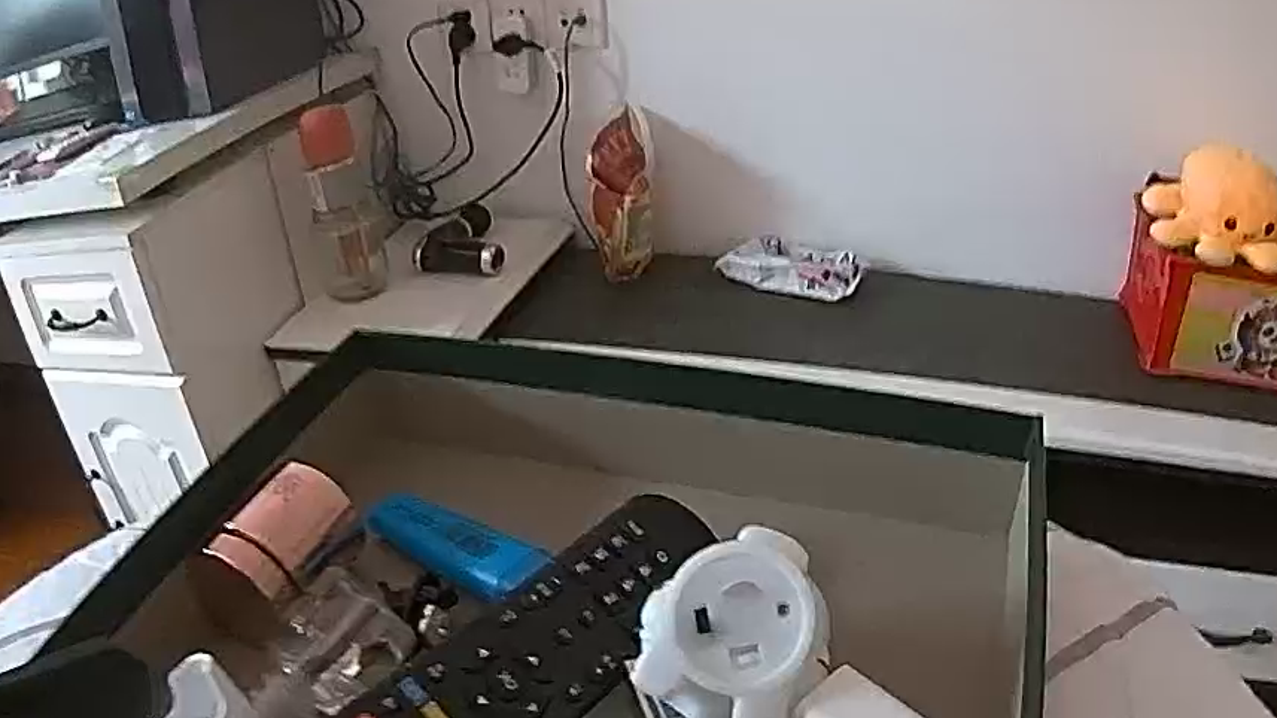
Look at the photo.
If I pad the canvas so the red crate at (1239, 326) ends up centred, which side needs the extra padding, left or right? right
If this image were split down the middle into two tiles, which tile would hold the part of the red crate at (1239, 326), left or right? right
